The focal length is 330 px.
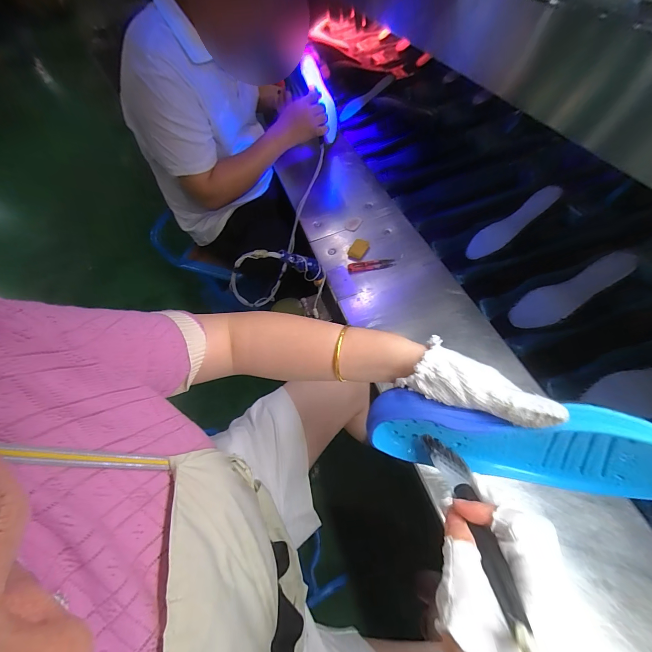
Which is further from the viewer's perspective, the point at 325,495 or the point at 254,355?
the point at 325,495

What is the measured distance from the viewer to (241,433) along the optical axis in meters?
0.528

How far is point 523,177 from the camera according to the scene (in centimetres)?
89.2

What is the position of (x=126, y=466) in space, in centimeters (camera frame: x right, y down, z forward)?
(-13.7, 9.6, 22.4)

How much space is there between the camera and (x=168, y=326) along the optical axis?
290 millimetres

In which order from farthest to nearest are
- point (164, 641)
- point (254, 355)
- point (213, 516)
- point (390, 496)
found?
point (390, 496), point (254, 355), point (213, 516), point (164, 641)

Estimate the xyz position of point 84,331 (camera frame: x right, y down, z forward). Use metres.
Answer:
(-0.170, 0.003, 0.228)

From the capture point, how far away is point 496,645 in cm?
18.8

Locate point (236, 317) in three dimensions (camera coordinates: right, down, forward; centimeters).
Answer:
(-10.1, -1.1, 36.7)

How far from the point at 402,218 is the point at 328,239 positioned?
0.613ft

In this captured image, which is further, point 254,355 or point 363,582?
point 363,582

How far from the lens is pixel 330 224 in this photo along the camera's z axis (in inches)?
32.41

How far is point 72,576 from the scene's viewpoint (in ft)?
0.597

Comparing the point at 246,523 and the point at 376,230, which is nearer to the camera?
the point at 246,523

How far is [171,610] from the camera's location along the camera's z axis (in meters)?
0.197

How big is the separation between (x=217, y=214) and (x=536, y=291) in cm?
83.3

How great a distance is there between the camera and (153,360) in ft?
0.870

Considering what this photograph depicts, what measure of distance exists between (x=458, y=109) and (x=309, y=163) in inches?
23.30

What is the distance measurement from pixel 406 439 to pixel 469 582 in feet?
0.447

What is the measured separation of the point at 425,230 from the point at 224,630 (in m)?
0.840

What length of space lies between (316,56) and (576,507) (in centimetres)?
181.4

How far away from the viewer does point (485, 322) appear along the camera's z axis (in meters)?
0.599

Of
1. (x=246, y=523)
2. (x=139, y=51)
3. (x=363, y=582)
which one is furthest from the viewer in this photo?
(x=363, y=582)
